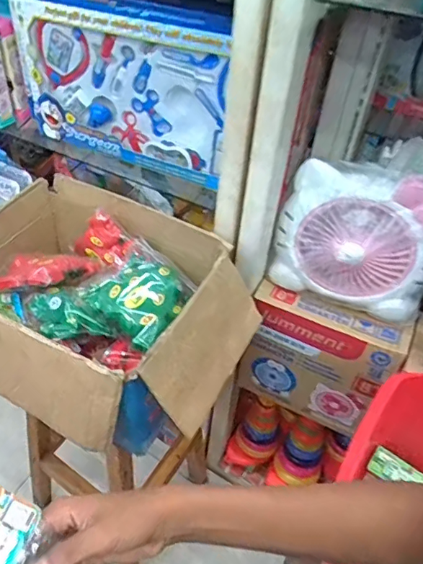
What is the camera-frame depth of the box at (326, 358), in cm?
95.8
